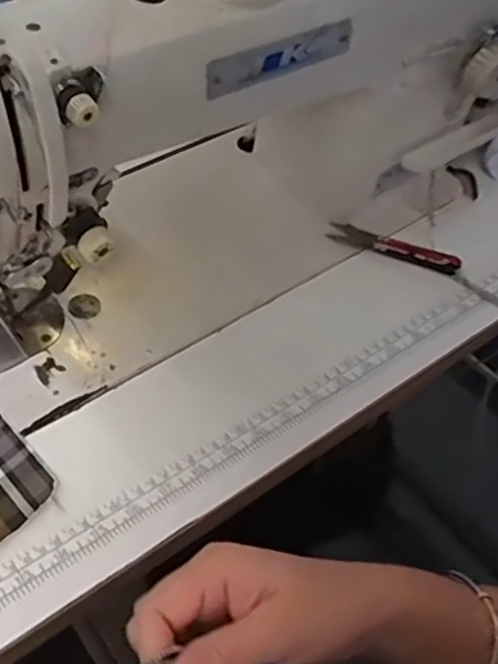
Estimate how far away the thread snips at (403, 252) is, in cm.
61.0
